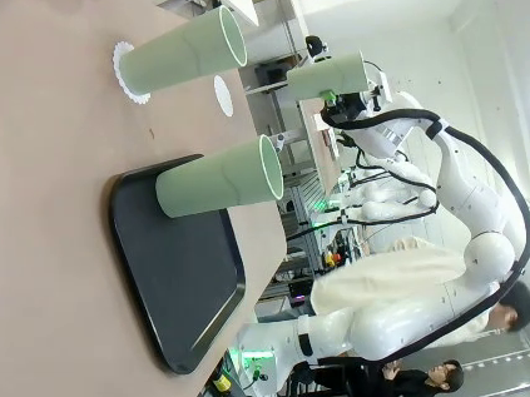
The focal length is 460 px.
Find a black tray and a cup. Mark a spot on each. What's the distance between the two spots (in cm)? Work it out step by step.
Black tray: pixel (181, 262), depth ≈ 63.0 cm
Cup: pixel (242, 174), depth ≈ 54.9 cm
Gap in the image plane ≈ 14.1 cm
Depth gap = 63.0 − 54.9 = 8.1 cm
Total distance = √(gap in the image plane² + depth gap²) = √(14.1² + 8.1²) = 16.3 cm
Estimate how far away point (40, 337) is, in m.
0.356
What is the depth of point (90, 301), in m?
0.435
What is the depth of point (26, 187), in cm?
37.1
